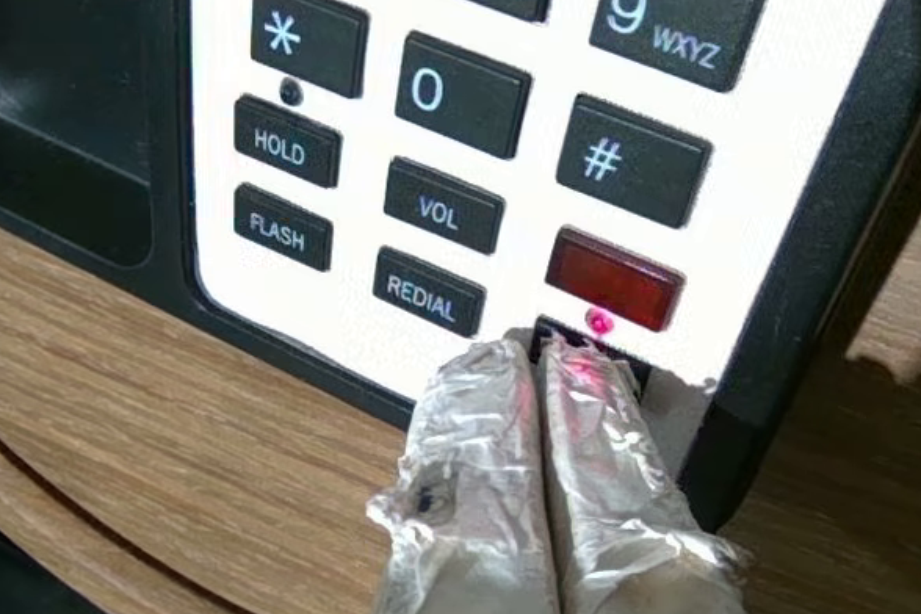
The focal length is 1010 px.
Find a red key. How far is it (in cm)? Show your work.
Position in the image: (614, 278)
Edges: (552, 252), (675, 305)
Size in pixels = √((675 − 552)² + (305 − 252)²) = 134 px
True size ≈ 1.4 cm
Depth = focal length × true size ÷ size in pixels = 1010 × 1.4 ÷ 134 = 10.6 cm
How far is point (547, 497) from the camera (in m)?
0.10
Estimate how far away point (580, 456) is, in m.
0.10
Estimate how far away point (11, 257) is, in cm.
20.6
